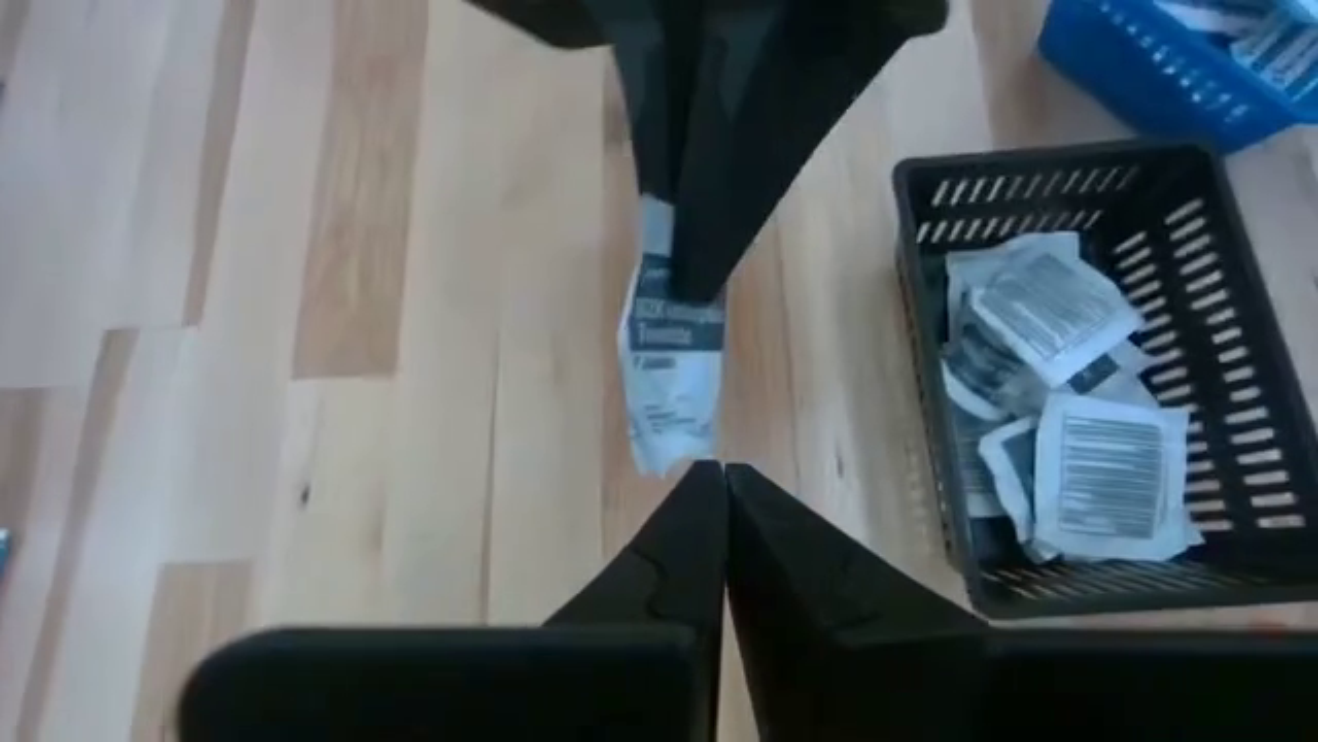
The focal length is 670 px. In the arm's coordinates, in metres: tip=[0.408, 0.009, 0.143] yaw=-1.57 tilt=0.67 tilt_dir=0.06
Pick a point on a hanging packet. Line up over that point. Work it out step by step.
Hanging packet: pixel (674, 372)
Going straight down, the gripper lands at: (707, 542)
Gap right in the image: about -0.009 m
Gap up in the image: about 0.025 m
Image right, in the arm's axes = (cos(yaw), sin(yaw)) = (cos(-1.57), sin(-1.57)) = (0.001, -1.000)
Image up, in the arm's axes = (-sin(yaw), cos(yaw)) = (1.000, 0.001)
Move = gap right * image right + gap up * image up = -0.009 * (0.001, -1.000) + 0.025 * (1.000, 0.001) = (0.025, 0.009) m
New position = tip + move = (0.408, 0.009) + (0.025, 0.009) = (0.433, 0.018) m
Length of the move = sqrt(0.025^2 + 0.009^2) = 0.027 m
Lined up before moving (within 0.02 m)? 0.027 >= 0.02, so no
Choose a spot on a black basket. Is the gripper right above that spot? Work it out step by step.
Black basket: pixel (1174, 310)
Going straight down, the gripper lands at: (707, 542)
Gap right in the image: about 0.171 m
Gap up in the image: about 0.080 m
Image right, in the arm's axes = (cos(yaw), sin(yaw)) = (cos(-1.57), sin(-1.57)) = (0.001, -1.000)
Image up, in the arm's axes = (-sin(yaw), cos(yaw)) = (1.000, 0.001)
Move = gap right * image right + gap up * image up = 0.171 * (0.001, -1.000) + 0.080 * (1.000, 0.001) = (0.080, -0.171) m
New position = tip + move = (0.408, 0.009) + (0.080, -0.171) = (0.488, -0.162) m
Length of the move = sqrt(0.080^2 + (-0.171)^2) = 0.189 m
Lined up (within 0.02 m)? 0.189 >= 0.02, so no
